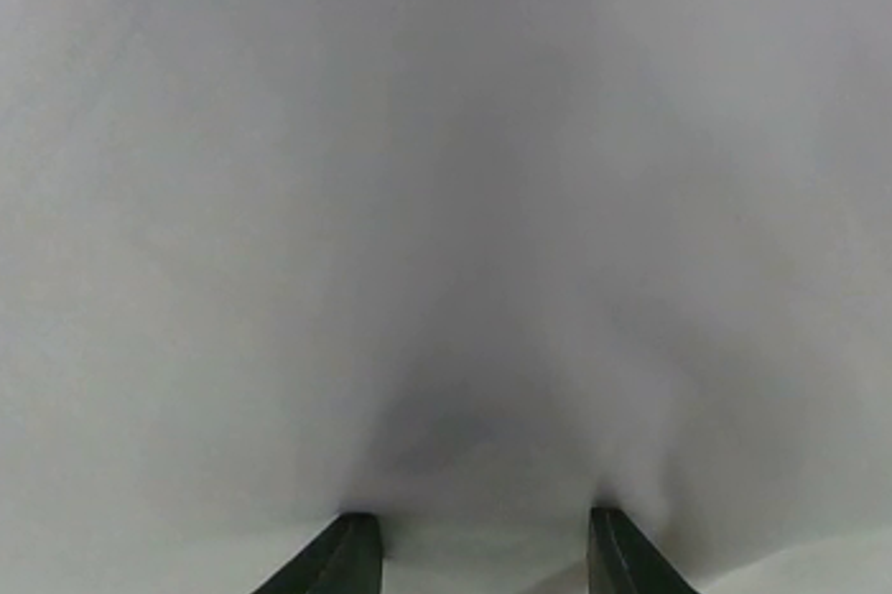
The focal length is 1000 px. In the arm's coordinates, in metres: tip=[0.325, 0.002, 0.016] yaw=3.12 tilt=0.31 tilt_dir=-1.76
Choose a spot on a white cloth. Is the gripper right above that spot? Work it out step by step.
White cloth: pixel (205, 166)
Spot straight below the gripper: (480, 529)
Error right in the picture: about -0.031 m
Error up in the picture: about 0.057 m
Picture right, in the arm's axes = (cos(yaw), sin(yaw)) = (cos(3.12), sin(3.12)) = (-1.000, 0.022)
Picture up, in the arm's axes = (-sin(yaw), cos(yaw)) = (-0.022, -1.000)
Move = error right * picture right + error up * picture up = -0.031 * (-1.000, 0.022) + 0.057 * (-0.022, -1.000) = (0.030, -0.058) m
New position = tip + move = (0.325, 0.002) + (0.030, -0.058) = (0.355, -0.056) m
Length of the move = sqrt(0.030^2 + (-0.058)^2) = 0.065 m
Lined up (within 0.02 m)? 0.065 >= 0.02, so no
